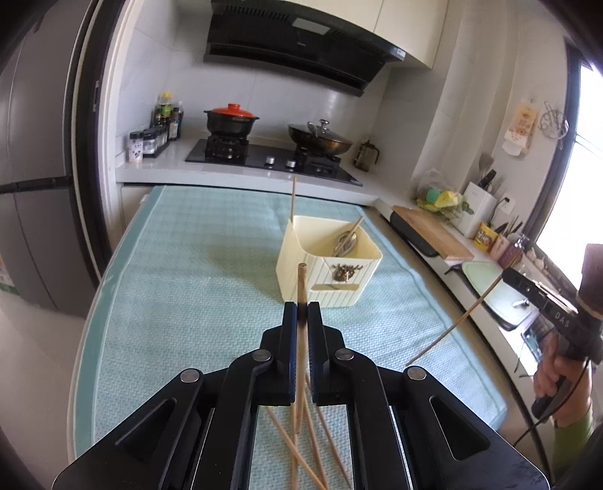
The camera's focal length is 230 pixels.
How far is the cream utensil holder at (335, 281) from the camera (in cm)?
43.6
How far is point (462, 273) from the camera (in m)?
0.565
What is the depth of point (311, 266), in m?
0.363
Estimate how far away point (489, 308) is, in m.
0.458
